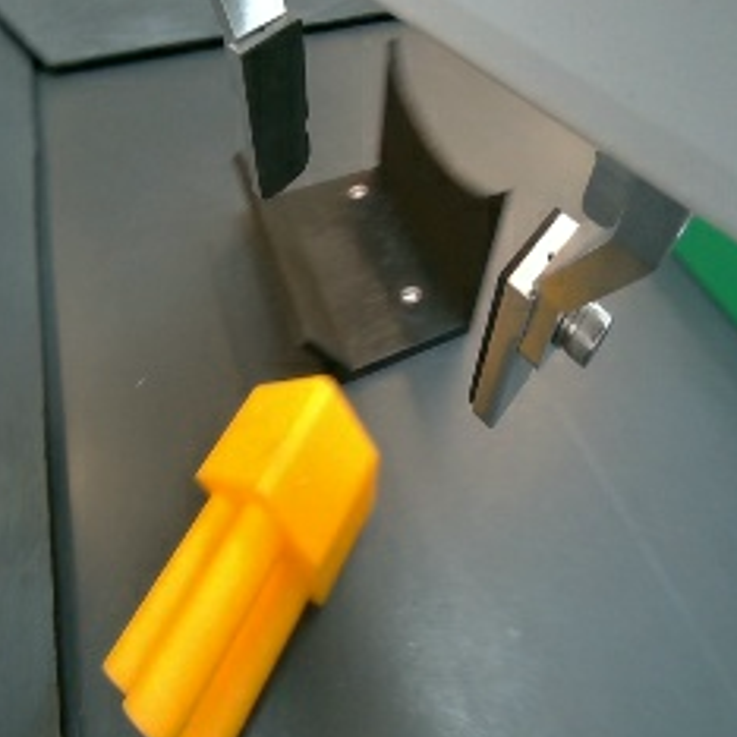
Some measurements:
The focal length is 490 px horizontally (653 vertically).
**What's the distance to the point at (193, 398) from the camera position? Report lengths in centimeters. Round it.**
25 centimetres

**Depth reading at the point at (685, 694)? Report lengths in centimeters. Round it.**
21 centimetres

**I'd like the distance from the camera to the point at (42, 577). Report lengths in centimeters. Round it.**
19 centimetres

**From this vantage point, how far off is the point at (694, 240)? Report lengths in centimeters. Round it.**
32 centimetres

